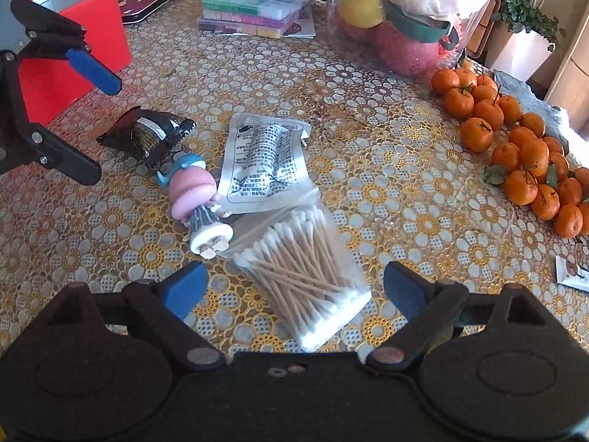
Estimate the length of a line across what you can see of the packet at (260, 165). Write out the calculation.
Physical span ≈ 6.4 cm
Opposite edges: (223, 161), (307, 172)
Span in pixels = sqrt((307 - 223)^2 + (172 - 161)^2) = 85 px
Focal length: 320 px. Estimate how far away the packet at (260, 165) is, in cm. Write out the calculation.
Depth = focal length * physical span / span in pixels = 320 * 6.4 / 85 = 24.1 cm
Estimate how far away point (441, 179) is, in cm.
25.7
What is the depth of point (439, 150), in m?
0.28
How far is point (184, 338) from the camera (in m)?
0.06
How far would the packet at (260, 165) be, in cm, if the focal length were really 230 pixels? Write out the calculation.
Depth = focal length * physical span / span in pixels = 230 * 6.4 / 85 = 17.3 cm
